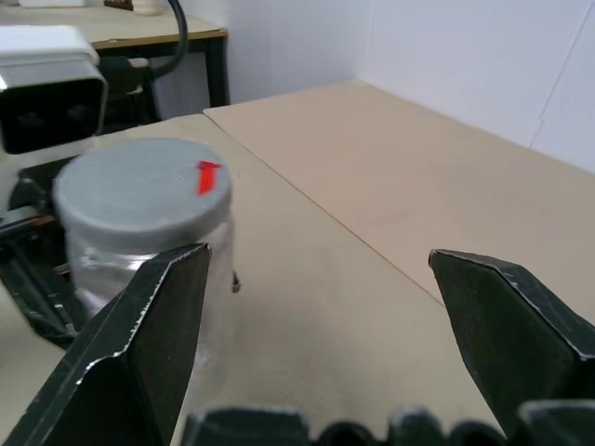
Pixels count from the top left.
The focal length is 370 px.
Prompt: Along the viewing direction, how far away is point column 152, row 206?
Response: ~0.103 m

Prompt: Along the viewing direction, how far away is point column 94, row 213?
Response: ~0.098 m

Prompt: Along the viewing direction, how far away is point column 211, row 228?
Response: ~0.111 m

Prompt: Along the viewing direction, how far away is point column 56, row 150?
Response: ~0.156 m

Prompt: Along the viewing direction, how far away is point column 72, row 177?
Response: ~0.113 m

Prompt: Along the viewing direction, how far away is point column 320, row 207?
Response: ~0.419 m

